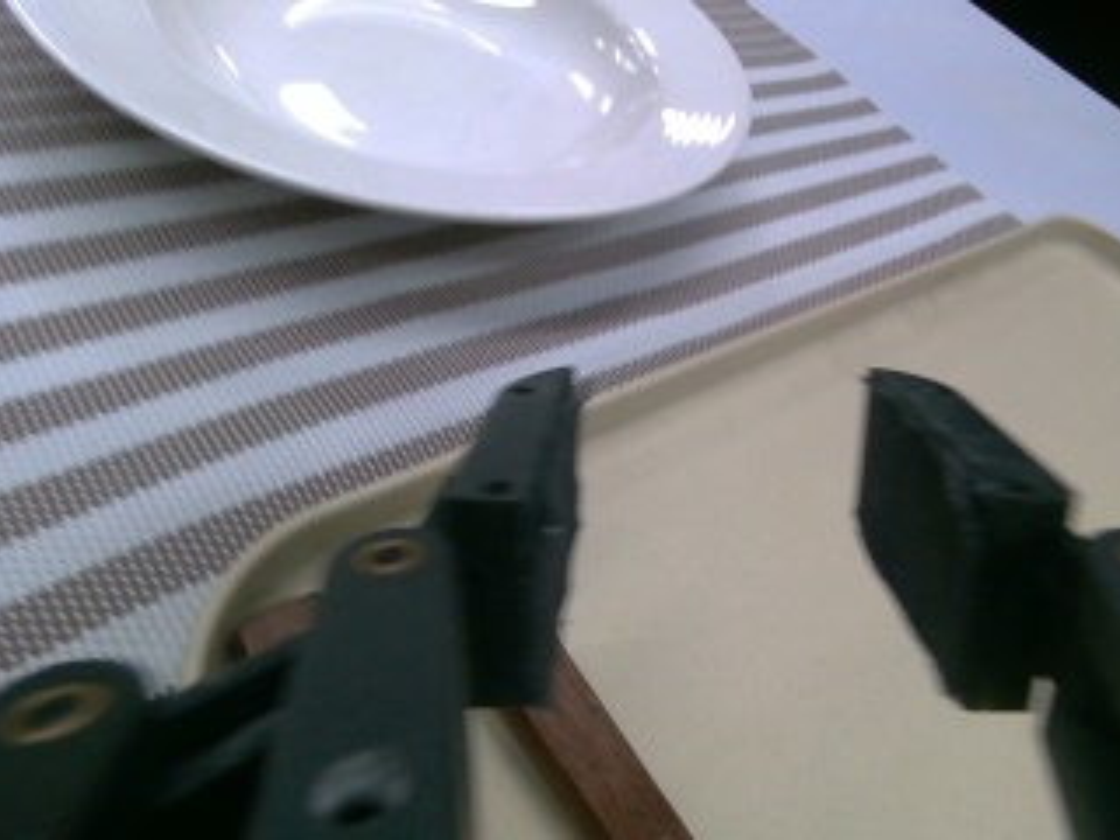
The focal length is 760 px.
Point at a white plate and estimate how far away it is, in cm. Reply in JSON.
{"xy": [460, 110], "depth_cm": 24.8}
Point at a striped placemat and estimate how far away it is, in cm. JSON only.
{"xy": [204, 344], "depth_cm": 16.9}
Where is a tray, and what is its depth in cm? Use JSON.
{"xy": [743, 649], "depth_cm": 16.2}
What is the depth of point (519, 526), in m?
0.075
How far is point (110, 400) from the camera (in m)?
0.153
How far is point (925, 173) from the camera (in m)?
0.342
